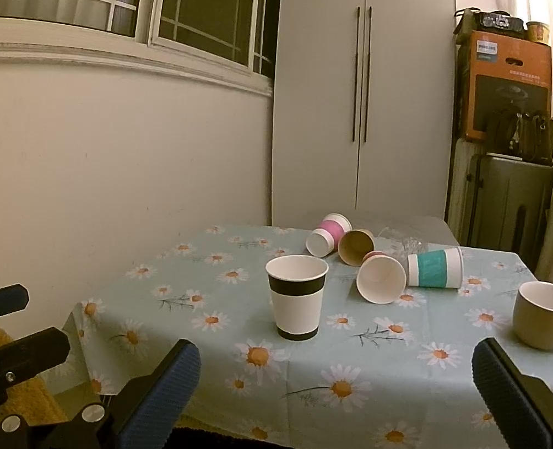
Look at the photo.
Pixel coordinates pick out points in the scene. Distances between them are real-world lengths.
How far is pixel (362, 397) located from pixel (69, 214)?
820 millimeters
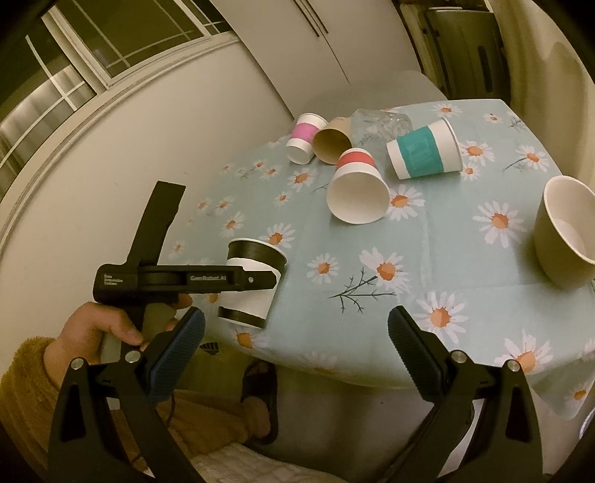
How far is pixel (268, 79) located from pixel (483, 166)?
1675 millimeters
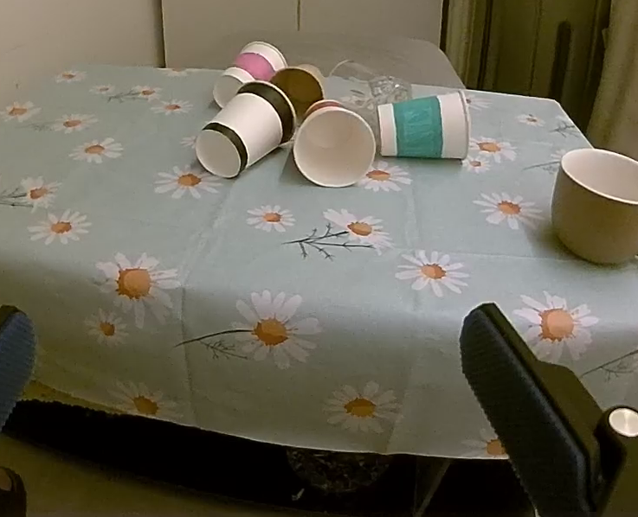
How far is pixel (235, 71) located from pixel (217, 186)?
203 millimeters
